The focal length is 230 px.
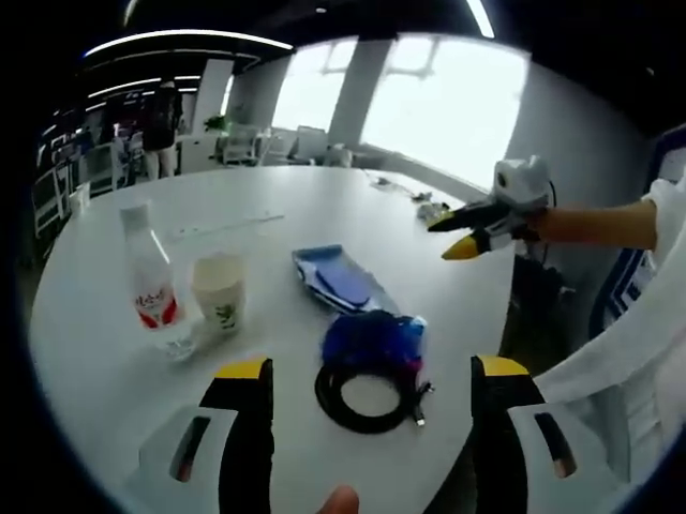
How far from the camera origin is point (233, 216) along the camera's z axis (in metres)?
0.49

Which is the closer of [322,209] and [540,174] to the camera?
[540,174]

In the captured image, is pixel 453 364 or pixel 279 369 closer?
pixel 279 369

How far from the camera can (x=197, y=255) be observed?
333 mm

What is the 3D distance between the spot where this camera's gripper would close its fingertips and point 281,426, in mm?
140

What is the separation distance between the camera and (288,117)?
3264 mm

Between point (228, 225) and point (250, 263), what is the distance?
6.58 inches

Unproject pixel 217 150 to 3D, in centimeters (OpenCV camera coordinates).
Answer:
(-207.7, -159.2, 239.5)

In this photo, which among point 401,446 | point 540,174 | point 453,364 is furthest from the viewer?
point 453,364

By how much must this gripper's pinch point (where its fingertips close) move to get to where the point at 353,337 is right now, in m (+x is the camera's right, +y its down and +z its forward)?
(-0.011, 0.036, 0.133)

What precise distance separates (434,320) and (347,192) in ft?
2.26

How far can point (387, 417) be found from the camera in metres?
0.20

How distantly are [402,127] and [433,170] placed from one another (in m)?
0.65

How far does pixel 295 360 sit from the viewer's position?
0.24 m

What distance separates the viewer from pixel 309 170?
1103 millimetres

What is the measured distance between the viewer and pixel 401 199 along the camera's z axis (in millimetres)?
1042

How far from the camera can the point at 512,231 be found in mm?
258

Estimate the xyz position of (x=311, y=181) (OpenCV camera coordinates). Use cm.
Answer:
(-23.4, -35.9, 92.6)

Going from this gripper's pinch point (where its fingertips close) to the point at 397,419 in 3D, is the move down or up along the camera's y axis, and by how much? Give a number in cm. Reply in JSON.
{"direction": "down", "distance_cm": 11.4}

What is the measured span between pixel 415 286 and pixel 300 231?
28.5cm

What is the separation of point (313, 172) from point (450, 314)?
0.98m

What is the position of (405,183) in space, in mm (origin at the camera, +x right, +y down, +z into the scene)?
(286, -565, 1517)

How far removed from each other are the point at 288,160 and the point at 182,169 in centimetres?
146.8

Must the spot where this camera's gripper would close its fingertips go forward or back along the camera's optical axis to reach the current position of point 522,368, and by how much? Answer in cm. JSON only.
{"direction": "back", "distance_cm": 4.3}

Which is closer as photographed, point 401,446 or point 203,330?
point 401,446

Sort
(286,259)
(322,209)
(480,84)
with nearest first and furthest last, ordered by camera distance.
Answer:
(286,259) → (322,209) → (480,84)

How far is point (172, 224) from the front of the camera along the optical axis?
0.38 meters
